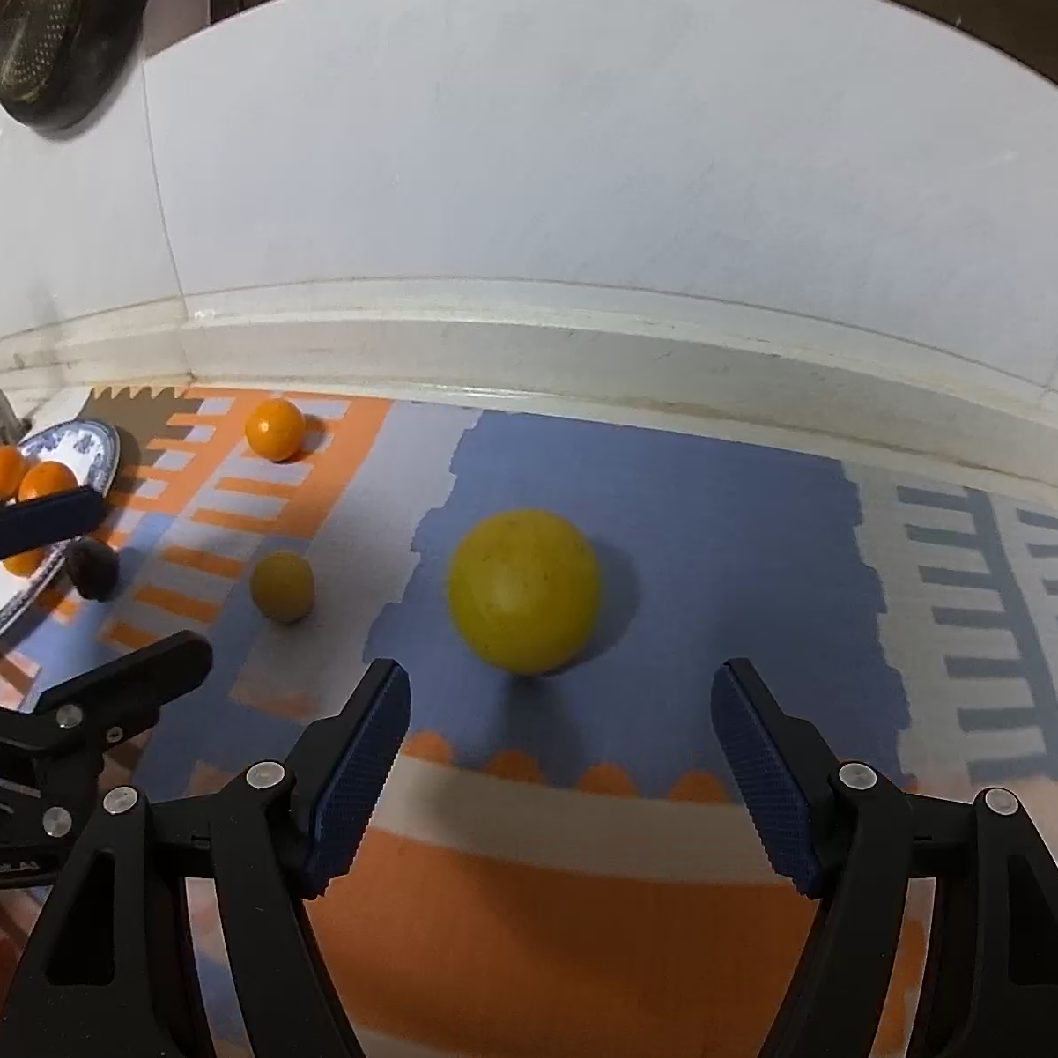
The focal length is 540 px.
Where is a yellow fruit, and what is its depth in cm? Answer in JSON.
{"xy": [525, 579], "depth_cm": 15.0}
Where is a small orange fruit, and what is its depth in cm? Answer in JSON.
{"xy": [276, 427], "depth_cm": 23.6}
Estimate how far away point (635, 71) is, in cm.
18.1
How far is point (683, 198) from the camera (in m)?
0.223
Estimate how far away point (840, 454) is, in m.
0.263
